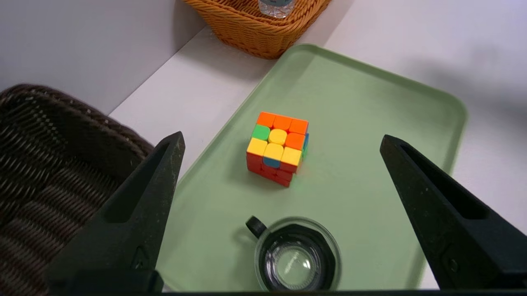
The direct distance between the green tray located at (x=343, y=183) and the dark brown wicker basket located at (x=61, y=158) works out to 343 mm.
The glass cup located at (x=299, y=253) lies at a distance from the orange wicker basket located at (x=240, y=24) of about 298 mm.
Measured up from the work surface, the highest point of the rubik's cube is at 60 mm.
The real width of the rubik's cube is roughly 59 mm.
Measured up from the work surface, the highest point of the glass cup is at 50 mm.
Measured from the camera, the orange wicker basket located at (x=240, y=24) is 359 mm away.
